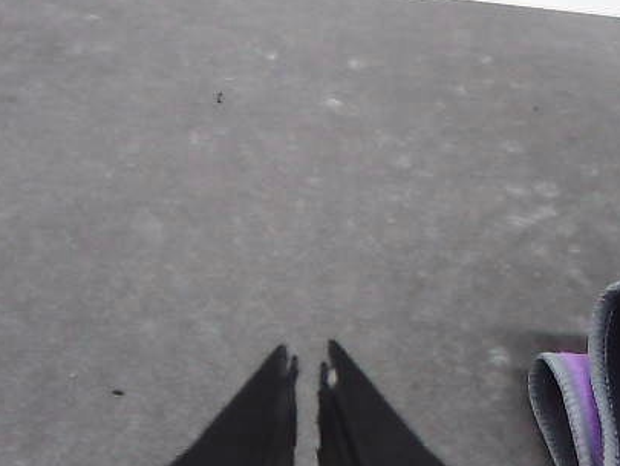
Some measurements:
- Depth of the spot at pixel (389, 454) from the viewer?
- 9 centimeters
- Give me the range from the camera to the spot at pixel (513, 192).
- 41 centimeters
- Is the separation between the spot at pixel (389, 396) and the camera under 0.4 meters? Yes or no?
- Yes
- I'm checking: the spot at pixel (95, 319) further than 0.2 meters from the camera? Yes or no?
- Yes
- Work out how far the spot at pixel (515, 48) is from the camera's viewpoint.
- 61 centimeters
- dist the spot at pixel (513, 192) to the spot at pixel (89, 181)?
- 24 centimeters
